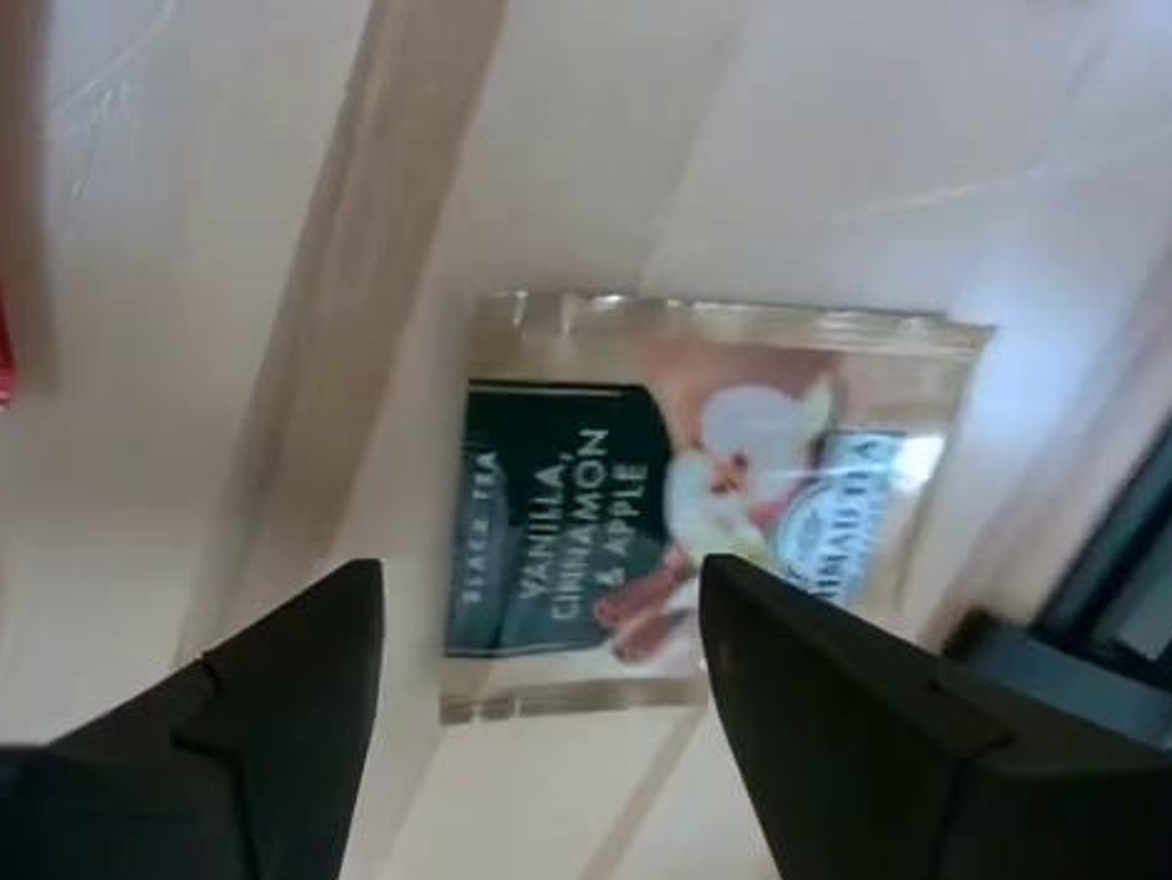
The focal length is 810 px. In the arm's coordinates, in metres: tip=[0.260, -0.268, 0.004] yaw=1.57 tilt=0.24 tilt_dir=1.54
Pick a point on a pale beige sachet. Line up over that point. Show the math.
Pale beige sachet: pixel (694, 502)
Spot straight below the gripper: (524, 561)
Error right in the image ≈ 0.026 m
Error up in the image ≈ 0.008 m
Image right, in the arm's axes = (cos(yaw), sin(yaw)) = (cos(1.57), sin(1.57)) = (0.001, 1.000)
Image up, in the arm's axes = (-sin(yaw), cos(yaw)) = (-1.000, 0.001)
Move = error right × image right + error up × image up = 0.026 × (0.001, 1.000) + 0.008 × (-1.000, 0.001) = (-0.008, 0.026) m
New position = tip + move = (0.260, -0.268) + (-0.008, 0.026) = (0.252, -0.242) m
Length of the move = √((-0.008)² + 0.026²) = 0.027 m
Lined up before the move (within 0.02 m)? 0.027 ≥ 0.02, so no
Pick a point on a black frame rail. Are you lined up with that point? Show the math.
Black frame rail: pixel (1143, 549)
Spot straight below the gripper: (524, 561)
Error right in the image ≈ 0.118 m
Error up in the image ≈ -0.011 m
Image right, in the arm's axes = (cos(yaw), sin(yaw)) = (cos(1.57), sin(1.57)) = (0.001, 1.000)
Image up, in the arm's axes = (-sin(yaw), cos(yaw)) = (-1.000, 0.001)
Move = error right × image right + error up × image up = 0.118 × (0.001, 1.000) + (-0.011) × (-1.000, 0.001) = (0.011, 0.118) m
New position = tip + move = (0.260, -0.268) + (0.011, 0.118) = (0.271, -0.150) m
Length of the move = √(0.011² + 0.118²) = 0.119 m
Lined up (within 0.02 m)? 0.119 ≥ 0.02, so no
